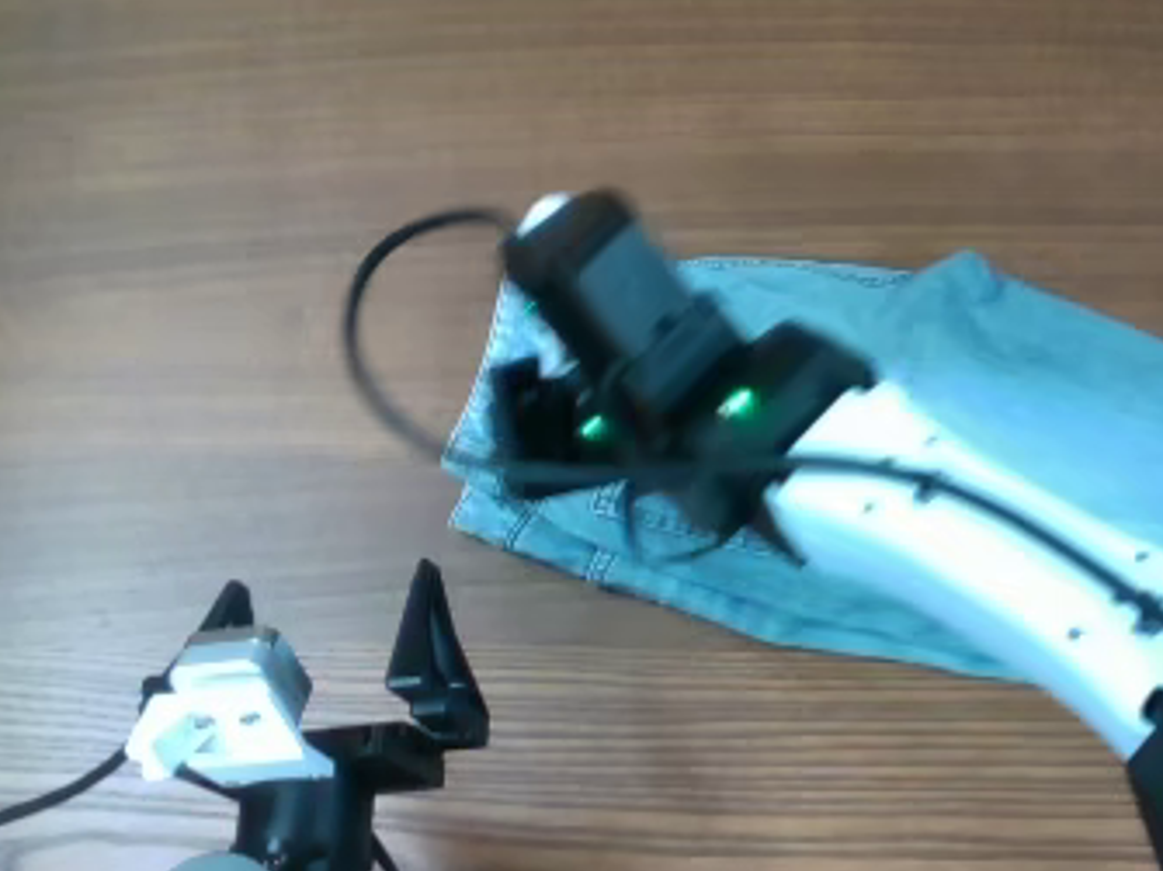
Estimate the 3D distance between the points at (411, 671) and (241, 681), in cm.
12.1
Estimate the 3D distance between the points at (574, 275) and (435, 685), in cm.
19.8
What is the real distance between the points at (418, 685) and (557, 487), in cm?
11.3
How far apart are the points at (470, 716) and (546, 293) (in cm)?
20.8
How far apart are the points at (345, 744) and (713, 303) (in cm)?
24.8
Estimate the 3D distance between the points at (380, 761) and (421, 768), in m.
0.024
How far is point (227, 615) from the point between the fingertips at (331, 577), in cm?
5.1
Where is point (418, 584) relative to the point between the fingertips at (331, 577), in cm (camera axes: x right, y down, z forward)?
4.8, 0.3, -2.6
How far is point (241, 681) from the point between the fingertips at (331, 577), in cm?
6.7
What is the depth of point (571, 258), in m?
0.601
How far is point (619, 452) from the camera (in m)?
0.698
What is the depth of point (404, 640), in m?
0.704
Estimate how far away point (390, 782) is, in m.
0.724
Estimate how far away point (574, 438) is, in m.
0.717
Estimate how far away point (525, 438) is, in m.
0.723
